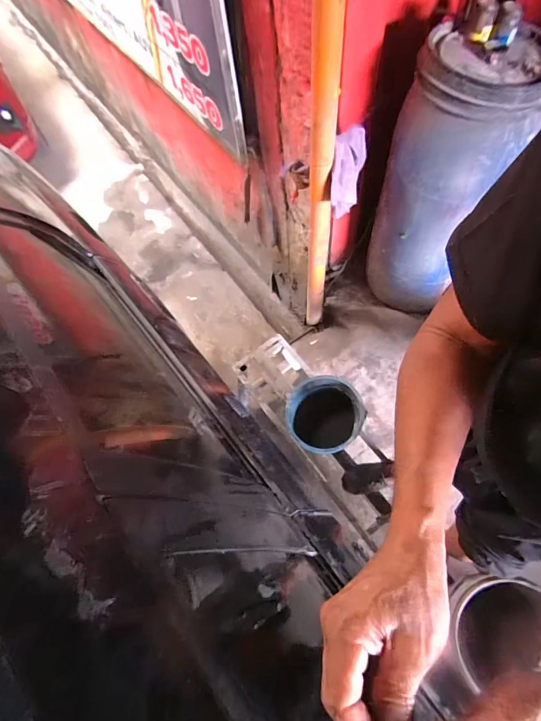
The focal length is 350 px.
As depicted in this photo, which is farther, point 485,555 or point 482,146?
point 482,146

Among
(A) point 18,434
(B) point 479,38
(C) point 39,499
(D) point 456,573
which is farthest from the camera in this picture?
(B) point 479,38

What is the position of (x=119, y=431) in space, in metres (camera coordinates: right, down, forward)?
(-0.567, 0.287, 1.356)

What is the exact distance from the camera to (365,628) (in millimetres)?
194

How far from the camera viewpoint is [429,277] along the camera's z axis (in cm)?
155.7

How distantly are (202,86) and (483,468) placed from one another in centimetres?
187.2

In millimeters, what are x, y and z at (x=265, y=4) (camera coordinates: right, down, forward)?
(-4, -1130, 1300)

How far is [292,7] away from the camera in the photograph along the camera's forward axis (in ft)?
3.999

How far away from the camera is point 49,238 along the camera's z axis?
875 millimetres

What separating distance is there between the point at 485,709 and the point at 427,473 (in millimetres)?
150

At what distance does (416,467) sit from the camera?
26.7 cm

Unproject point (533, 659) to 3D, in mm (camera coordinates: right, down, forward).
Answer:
(750, 855, 826)

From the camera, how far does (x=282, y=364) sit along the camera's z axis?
1.766m

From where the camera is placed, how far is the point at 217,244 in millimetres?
2780

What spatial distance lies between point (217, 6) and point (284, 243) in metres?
0.909

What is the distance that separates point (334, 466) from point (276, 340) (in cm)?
63.7

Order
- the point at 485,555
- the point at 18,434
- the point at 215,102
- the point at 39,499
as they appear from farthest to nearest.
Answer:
the point at 215,102, the point at 485,555, the point at 18,434, the point at 39,499

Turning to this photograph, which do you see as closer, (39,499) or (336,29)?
(39,499)

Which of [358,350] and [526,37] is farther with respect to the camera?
[358,350]

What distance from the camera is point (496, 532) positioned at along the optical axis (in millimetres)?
555

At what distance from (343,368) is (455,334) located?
56.52 inches

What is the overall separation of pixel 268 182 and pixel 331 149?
0.632 metres

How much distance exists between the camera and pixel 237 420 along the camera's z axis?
2.650 ft
